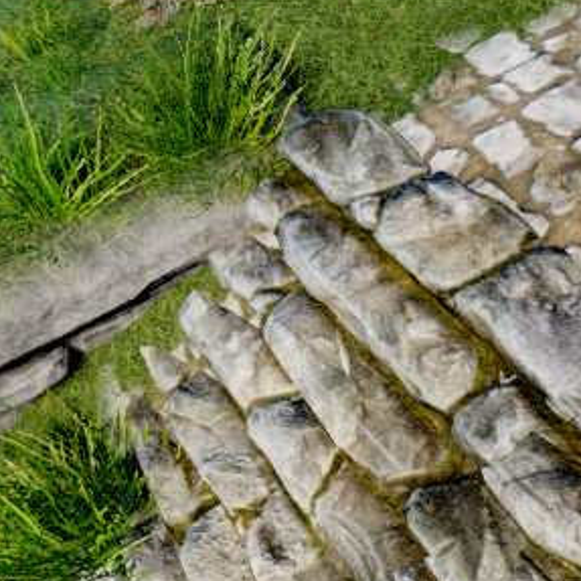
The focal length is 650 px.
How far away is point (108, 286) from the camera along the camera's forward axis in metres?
3.53

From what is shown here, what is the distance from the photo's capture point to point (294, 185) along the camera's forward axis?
12.2 ft

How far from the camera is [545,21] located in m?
3.64

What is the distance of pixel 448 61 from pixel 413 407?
199cm

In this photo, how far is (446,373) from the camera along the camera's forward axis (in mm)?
2717

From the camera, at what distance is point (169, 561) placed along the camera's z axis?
11.1 feet

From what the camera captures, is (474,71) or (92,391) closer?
(474,71)

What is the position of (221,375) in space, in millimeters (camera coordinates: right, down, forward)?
(-394, 463, 3488)

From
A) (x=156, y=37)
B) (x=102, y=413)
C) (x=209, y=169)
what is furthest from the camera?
(x=156, y=37)

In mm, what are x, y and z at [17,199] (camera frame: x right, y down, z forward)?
(-1402, -463, 3148)

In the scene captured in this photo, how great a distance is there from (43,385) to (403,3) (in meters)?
3.27

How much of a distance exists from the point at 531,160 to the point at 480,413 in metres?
1.22

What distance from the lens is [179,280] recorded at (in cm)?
390

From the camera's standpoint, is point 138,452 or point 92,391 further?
point 92,391

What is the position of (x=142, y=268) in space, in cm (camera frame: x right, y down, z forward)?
(-85, -12, 358)

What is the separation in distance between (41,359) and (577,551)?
117 inches

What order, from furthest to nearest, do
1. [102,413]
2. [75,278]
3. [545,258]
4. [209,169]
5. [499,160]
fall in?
[102,413] > [209,169] > [75,278] > [499,160] > [545,258]

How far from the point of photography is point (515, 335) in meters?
2.55

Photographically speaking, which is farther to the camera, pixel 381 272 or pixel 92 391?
pixel 92 391

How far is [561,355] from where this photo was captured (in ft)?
8.04

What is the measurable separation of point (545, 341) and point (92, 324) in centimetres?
250

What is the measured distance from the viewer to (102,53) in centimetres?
473

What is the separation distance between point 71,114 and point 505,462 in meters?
3.05
